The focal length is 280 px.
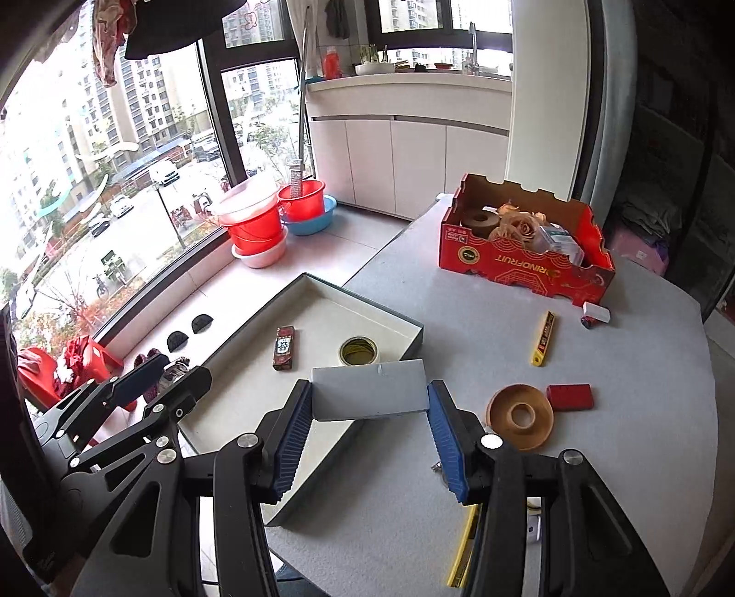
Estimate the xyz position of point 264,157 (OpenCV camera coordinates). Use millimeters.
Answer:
(-637, -934, 1423)

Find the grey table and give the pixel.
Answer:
(620, 459)

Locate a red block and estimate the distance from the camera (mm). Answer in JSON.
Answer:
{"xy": [570, 397], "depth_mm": 271}

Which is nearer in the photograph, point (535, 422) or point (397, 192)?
point (535, 422)

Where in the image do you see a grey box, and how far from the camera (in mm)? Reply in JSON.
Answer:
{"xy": [370, 391], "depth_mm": 118}

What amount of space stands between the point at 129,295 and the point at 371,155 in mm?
1497

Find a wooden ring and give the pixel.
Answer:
(520, 416)

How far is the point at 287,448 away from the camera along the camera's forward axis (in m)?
0.077

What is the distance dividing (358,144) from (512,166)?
83.5cm

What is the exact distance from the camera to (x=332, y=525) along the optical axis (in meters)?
0.221

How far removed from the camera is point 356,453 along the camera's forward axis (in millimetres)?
274

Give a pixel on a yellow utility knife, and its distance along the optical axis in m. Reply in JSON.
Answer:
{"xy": [543, 338], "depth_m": 0.336}

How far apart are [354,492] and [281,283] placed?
3.916 ft

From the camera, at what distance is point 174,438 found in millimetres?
103

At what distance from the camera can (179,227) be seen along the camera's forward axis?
1236mm

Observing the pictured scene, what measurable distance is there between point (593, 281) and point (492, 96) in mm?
912

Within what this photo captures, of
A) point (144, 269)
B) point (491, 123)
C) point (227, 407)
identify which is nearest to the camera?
point (227, 407)

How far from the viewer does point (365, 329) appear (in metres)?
0.381

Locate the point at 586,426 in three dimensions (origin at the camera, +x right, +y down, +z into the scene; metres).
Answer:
(0.263, 0.137, 0.250)

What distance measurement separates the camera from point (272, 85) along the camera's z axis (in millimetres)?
1178

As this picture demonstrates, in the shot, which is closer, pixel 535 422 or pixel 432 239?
pixel 535 422

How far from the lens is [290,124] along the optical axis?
1418mm
